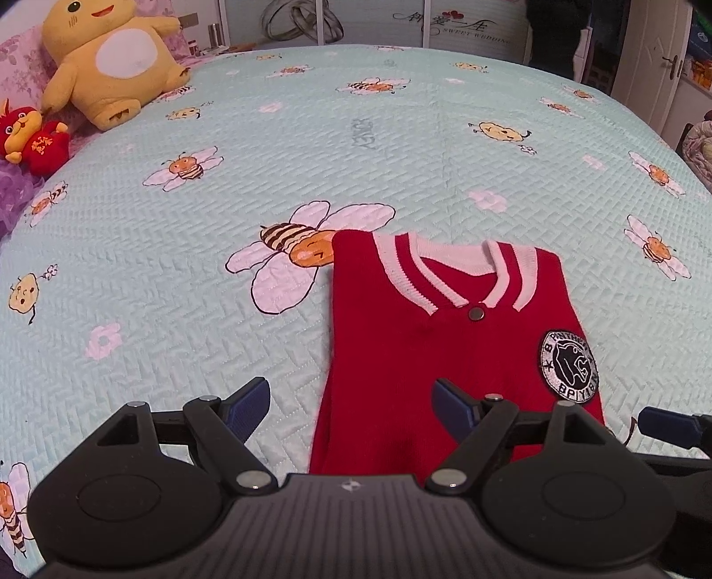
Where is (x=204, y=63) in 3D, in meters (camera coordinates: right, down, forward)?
(-0.641, -1.046, 1.068)

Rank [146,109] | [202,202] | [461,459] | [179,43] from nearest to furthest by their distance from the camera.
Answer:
1. [461,459]
2. [202,202]
3. [146,109]
4. [179,43]

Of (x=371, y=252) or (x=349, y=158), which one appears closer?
(x=371, y=252)

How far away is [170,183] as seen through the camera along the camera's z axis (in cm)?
45.5

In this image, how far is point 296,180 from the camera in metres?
0.43

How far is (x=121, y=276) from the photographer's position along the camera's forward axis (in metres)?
0.34

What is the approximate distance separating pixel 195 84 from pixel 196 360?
3.366ft

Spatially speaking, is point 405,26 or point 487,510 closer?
point 487,510

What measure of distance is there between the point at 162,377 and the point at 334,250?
0.653 ft

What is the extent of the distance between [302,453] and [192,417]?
0.16 metres

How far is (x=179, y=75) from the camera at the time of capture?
2.734 feet

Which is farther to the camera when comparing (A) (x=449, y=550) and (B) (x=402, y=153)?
(B) (x=402, y=153)

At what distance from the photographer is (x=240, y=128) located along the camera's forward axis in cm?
55.7

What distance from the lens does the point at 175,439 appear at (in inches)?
3.46

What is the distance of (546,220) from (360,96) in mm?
488

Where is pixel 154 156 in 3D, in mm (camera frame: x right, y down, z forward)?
(-385, -285, 521)

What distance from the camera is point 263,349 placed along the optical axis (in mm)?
283

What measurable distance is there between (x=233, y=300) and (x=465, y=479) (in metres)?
0.29

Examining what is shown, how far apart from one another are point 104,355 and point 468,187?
0.49 metres

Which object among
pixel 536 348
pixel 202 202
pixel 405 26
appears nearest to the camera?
pixel 536 348

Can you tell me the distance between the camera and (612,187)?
444mm

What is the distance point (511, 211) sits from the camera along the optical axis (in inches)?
15.31

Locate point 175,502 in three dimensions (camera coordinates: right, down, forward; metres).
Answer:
(-0.034, 0.039, 0.049)
